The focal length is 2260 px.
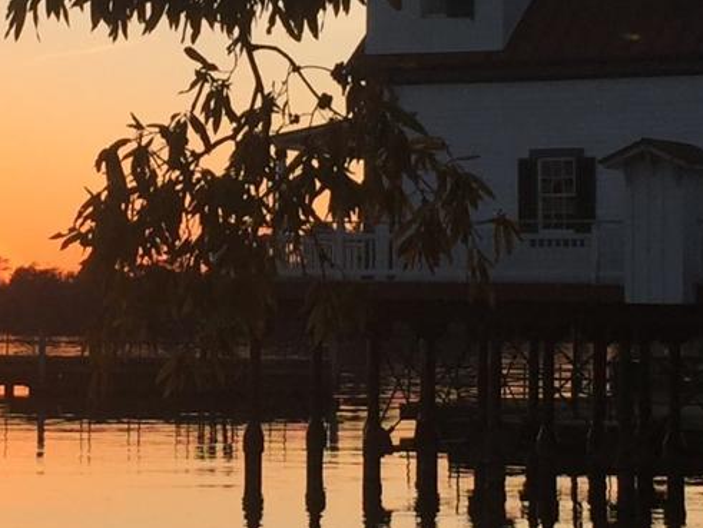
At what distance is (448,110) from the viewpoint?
144 feet

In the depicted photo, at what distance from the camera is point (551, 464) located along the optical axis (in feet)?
149

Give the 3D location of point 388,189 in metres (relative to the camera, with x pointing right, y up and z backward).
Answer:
(0.14, 0.28, -8.61)

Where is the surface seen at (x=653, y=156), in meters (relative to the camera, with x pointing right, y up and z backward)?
(5.23, 1.87, -39.56)

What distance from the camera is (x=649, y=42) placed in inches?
1657

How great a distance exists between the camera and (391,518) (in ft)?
153

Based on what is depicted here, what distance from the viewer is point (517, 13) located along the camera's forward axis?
4400 centimetres

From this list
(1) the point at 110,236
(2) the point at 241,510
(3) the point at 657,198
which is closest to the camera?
(1) the point at 110,236

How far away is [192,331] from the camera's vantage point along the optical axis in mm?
9484

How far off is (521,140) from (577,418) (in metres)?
17.5

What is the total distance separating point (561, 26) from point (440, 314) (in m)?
6.07

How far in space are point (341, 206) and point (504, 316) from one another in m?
35.4

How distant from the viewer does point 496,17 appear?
43572 mm

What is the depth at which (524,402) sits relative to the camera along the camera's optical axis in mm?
71029

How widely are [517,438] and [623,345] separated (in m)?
10.2

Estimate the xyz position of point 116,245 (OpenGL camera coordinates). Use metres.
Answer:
(-0.88, 0.07, -8.45)

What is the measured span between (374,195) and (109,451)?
6283cm

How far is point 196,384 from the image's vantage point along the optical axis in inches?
366

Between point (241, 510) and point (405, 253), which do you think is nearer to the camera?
point (405, 253)

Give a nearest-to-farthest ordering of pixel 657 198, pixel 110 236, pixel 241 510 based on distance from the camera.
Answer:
pixel 110 236, pixel 657 198, pixel 241 510

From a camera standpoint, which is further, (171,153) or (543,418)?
(543,418)

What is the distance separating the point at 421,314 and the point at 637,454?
4.91 m

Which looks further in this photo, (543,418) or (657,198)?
(543,418)
